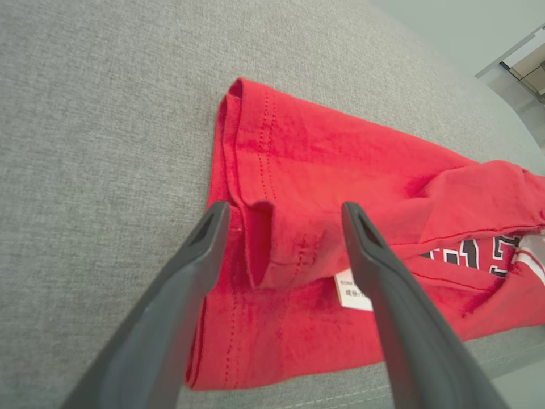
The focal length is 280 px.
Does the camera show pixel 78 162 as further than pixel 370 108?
No

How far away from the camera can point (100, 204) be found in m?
0.106

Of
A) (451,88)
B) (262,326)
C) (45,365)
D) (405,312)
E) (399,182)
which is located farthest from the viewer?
(451,88)

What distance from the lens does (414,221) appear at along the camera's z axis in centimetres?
17.3

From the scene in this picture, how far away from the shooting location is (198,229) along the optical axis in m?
0.089

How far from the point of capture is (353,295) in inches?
5.37

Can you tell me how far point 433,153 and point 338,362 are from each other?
16.0 cm

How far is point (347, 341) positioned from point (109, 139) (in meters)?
0.145

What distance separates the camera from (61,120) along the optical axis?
106 millimetres

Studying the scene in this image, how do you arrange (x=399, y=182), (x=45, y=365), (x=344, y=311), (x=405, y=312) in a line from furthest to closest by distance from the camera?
(x=399, y=182) > (x=344, y=311) > (x=45, y=365) > (x=405, y=312)

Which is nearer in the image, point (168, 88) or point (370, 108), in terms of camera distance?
point (168, 88)

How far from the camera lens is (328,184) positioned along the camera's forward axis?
0.524ft

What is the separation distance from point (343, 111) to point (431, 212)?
0.089 metres

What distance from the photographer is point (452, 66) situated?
1.287 ft

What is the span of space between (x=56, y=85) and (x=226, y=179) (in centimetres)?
7.9

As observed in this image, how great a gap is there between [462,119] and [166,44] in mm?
302

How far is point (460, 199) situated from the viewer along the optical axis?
20.5cm

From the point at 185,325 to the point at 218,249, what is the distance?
0.082 feet

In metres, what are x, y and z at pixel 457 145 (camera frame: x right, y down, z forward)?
(0.178, -0.056, 0.258)

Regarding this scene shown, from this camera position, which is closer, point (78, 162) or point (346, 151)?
point (78, 162)

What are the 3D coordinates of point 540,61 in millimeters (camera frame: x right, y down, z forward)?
(2350, -1252, 2242)

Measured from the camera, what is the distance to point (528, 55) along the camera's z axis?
2.221 m

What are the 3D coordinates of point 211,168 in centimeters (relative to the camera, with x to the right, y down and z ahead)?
(-2.9, -1.7, 13.0)
